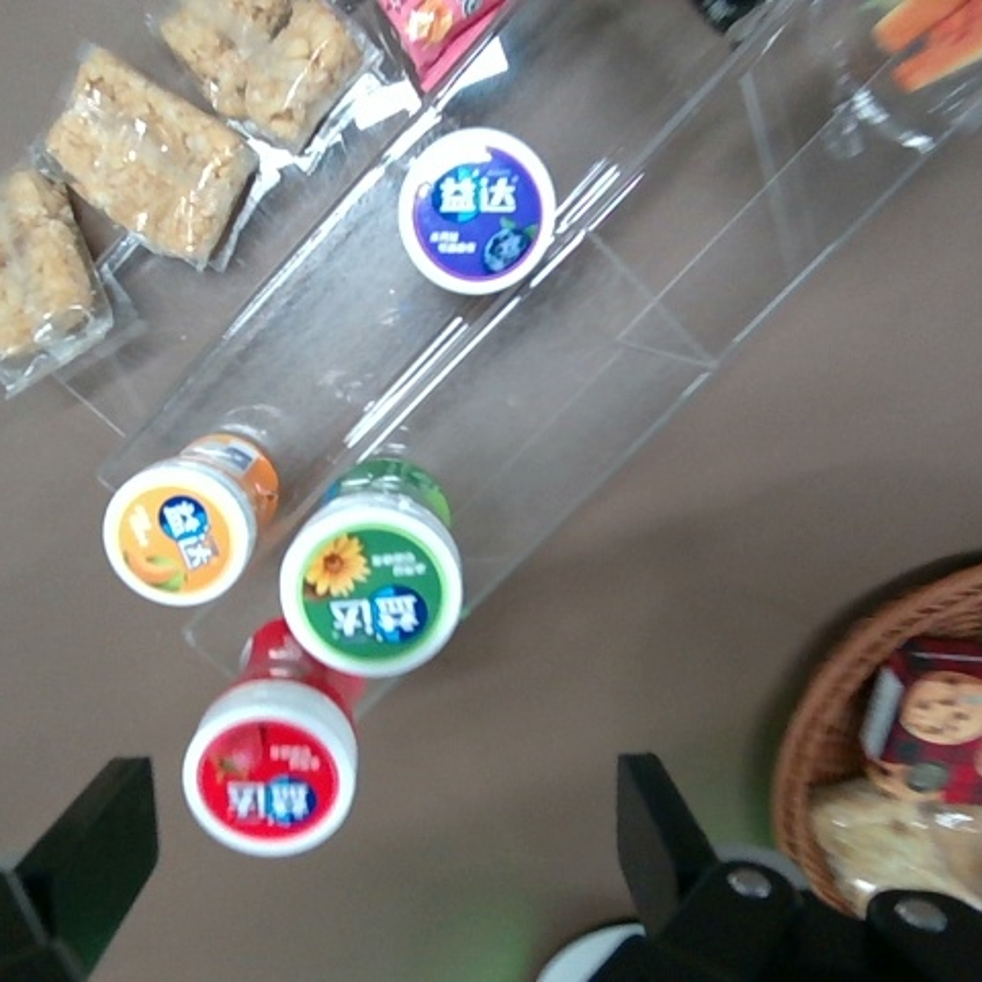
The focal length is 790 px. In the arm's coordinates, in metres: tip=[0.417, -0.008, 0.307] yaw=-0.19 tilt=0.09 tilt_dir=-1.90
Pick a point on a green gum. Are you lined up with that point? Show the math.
Green gum: pixel (371, 590)
Spot straight below the gripper: (415, 606)
Offset right in the picture ≈ -0.012 m
Offset up in the picture ≈ 0.006 m
Picture right, in the arm's axes = (cos(yaw), sin(yaw)) = (cos(-0.19), sin(-0.19)) = (0.982, -0.189)
Picture up, in the arm's axes = (-sin(yaw), cos(yaw)) = (0.189, 0.982)
Move = offset right × picture right + offset up × picture up = -0.012 × (0.982, -0.189) + 0.006 × (0.189, 0.982) = (-0.011, 0.008) m
Target = tip + move = (0.417, -0.008) + (-0.011, 0.008) = (0.406, 0.000) m
Length of the move = √((-0.011)² + 0.008²) = 0.014 m
Lined up (within 0.02 m)? 0.014 < 0.02, so yes
